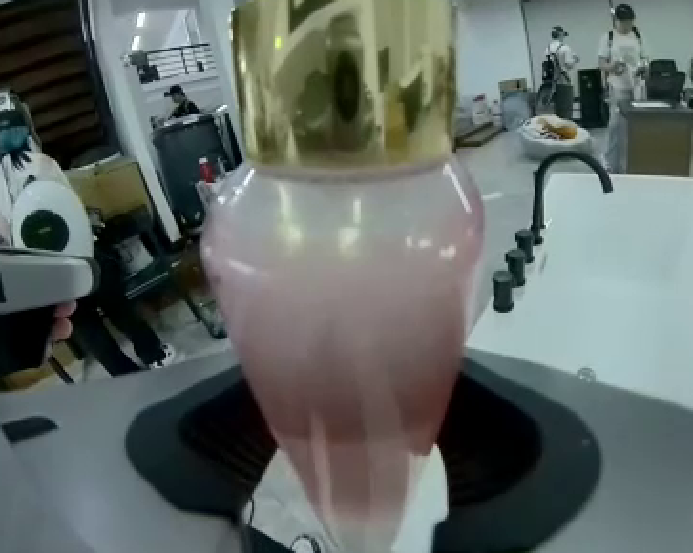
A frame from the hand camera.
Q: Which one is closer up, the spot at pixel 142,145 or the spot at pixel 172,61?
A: The spot at pixel 142,145 is closer to the camera.
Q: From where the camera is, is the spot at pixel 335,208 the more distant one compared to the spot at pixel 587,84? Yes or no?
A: no
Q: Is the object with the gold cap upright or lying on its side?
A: Upright
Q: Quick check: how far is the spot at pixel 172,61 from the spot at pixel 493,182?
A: They're about 8.49 metres apart.
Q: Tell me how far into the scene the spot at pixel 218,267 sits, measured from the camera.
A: The camera is 0.06 metres from the spot at pixel 218,267.
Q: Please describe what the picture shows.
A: A pinkish, translucent bottle with a shiny gold cap appears close to the camera between dark gripper parts, with a white basin, a black faucet and several people in a room behind it.
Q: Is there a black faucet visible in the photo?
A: Yes, there is.
